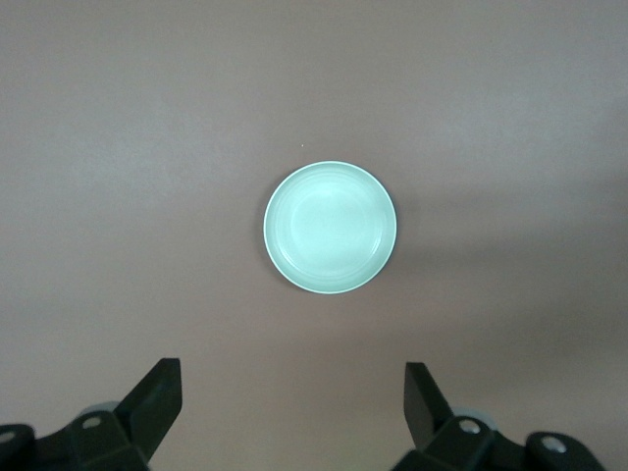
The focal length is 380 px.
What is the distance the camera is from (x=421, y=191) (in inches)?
20.68

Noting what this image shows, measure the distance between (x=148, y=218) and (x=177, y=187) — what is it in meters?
0.060

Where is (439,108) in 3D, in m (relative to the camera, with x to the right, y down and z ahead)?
(0.163, -0.177, 0.507)

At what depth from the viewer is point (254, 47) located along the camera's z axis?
19.43 inches

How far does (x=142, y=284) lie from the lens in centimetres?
54.4

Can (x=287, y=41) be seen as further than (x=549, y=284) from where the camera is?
No

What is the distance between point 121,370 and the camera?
0.564 metres

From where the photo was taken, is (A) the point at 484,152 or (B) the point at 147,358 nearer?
(A) the point at 484,152

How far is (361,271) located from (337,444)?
0.906ft

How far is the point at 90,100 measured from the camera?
0.504m

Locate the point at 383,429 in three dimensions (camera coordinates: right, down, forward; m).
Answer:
(0.102, 0.288, 0.579)

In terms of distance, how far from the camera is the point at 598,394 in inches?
22.52

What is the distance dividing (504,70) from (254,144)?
346 mm

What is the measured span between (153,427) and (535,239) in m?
0.551

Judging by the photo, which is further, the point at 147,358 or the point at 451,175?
the point at 147,358

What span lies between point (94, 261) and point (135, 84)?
0.251m

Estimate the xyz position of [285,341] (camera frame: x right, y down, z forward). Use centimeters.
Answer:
(-4.6, 14.9, 55.8)

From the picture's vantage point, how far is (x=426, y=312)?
552 mm

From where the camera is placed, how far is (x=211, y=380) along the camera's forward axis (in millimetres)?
565

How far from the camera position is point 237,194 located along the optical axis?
52.7 cm

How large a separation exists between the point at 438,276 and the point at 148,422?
0.481 m
